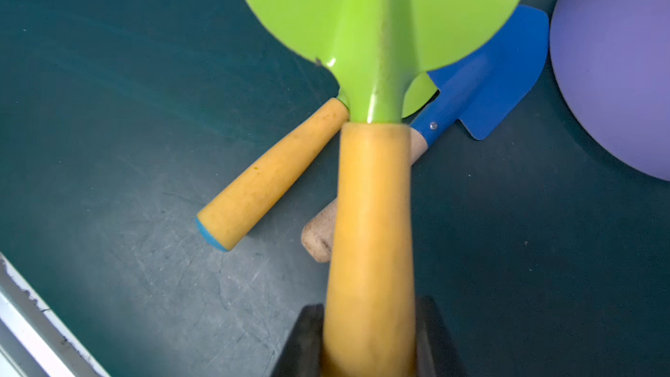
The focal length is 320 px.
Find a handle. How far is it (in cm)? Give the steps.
Position in the image: (227, 219)
Endpoints: (260, 157), (290, 186)
Apparent span = sqrt((290 - 260)^2 + (186 - 157)^2) = 42 px
True span ≈ 2.3 cm
Distance from the camera = focal length * true span / apparent span = 320 * 2.3 / 42 = 17.5 cm
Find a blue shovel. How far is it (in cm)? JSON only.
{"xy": [481, 86], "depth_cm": 22.0}
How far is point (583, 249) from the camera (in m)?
0.20
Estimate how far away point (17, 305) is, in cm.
18.7
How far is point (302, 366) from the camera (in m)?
0.07
